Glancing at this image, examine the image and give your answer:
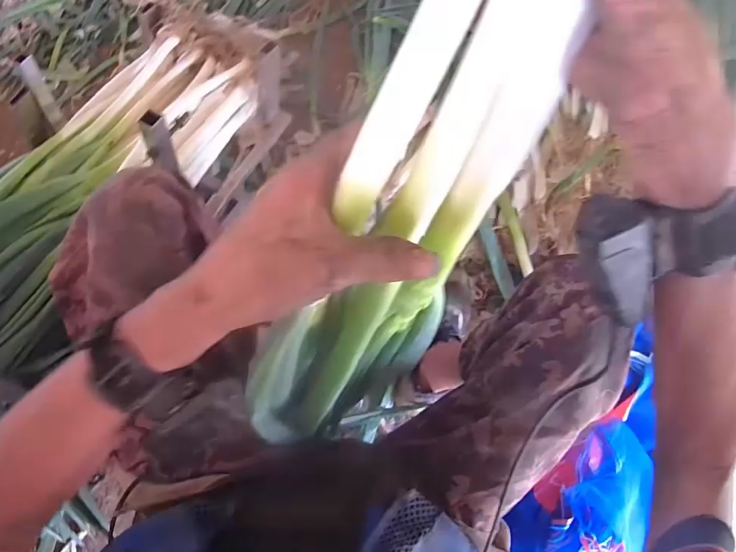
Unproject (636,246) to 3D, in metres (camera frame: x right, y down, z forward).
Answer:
(0.124, -0.010, 0.189)

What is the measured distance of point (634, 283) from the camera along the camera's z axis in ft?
0.67

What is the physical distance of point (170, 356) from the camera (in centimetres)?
22.8

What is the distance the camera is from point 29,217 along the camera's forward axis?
1.603 feet

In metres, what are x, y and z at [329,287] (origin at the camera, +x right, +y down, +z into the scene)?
(-0.019, 0.006, 0.237)

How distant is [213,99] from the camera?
704 millimetres

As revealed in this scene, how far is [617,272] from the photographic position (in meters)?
0.20

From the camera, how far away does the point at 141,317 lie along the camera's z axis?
0.22 meters

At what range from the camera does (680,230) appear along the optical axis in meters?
0.19

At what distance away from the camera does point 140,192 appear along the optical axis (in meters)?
0.39

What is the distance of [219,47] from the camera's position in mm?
731

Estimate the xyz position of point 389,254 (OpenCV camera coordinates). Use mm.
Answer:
(11, -11, 248)
